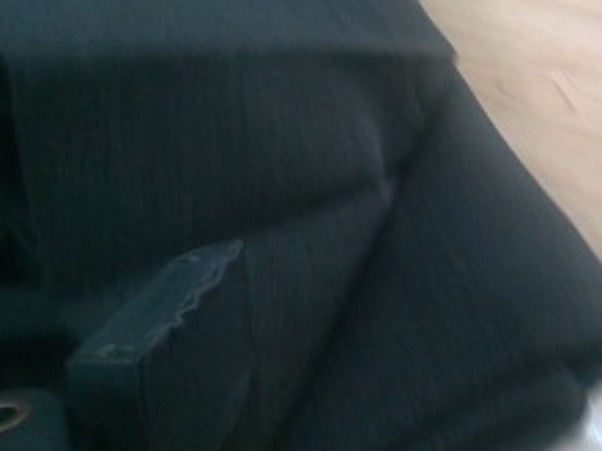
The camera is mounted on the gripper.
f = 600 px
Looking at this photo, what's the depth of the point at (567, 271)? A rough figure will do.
The distance from the camera to the point at (567, 271) is 154 mm.
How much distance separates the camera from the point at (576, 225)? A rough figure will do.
Along the camera's viewing axis, the point at (576, 225) is 175 mm out.
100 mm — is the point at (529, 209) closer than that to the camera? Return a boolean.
false
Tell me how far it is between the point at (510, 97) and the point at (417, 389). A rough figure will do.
Between the point at (510, 97) and the point at (417, 389), the distance is 122 mm.
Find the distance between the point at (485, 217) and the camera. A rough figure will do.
Relative to the camera, the point at (485, 217) sits at a depth of 167 mm.
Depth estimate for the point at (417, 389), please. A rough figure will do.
The distance from the camera to the point at (417, 389) comes out to 144 mm.
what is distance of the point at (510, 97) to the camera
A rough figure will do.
The point at (510, 97) sits 212 mm from the camera.
